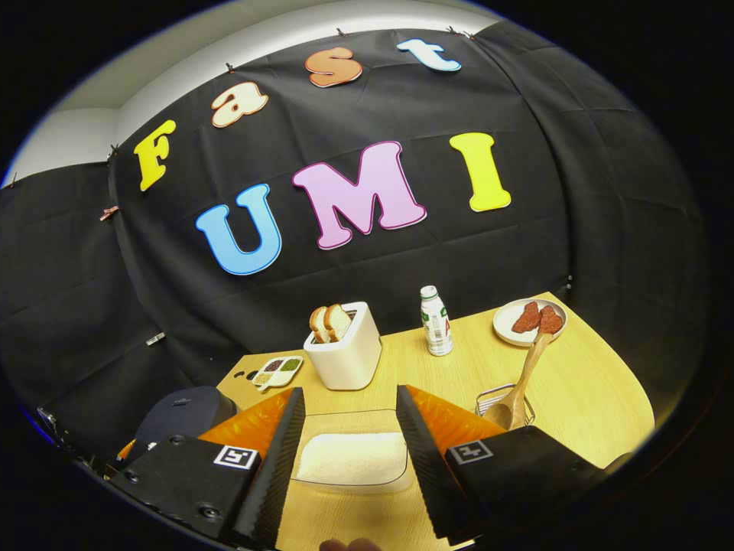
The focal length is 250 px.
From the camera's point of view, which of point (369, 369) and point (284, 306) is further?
point (284, 306)

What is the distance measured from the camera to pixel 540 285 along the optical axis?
77.9 centimetres

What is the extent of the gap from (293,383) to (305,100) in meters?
0.999

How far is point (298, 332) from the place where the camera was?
856 millimetres

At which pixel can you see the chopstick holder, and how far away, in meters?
[488,402], 0.366 meters

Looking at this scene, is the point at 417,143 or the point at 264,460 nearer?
the point at 264,460

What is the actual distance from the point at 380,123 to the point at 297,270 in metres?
0.594

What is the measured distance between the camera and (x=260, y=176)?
669 mm

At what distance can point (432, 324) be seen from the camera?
55.6 centimetres

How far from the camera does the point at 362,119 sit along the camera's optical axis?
60.9 cm

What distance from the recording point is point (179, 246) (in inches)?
28.75

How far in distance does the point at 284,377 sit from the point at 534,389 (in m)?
0.653

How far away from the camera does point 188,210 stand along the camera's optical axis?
69.0cm

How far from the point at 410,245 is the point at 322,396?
54.9cm

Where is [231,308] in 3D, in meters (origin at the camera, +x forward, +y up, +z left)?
(0.821, -0.138, 0.509)

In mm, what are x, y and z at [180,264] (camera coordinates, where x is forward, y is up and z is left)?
(728, 52, 695)

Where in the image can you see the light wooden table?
(589, 397)

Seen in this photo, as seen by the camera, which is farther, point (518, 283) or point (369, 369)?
point (518, 283)

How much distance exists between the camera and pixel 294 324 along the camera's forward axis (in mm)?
843
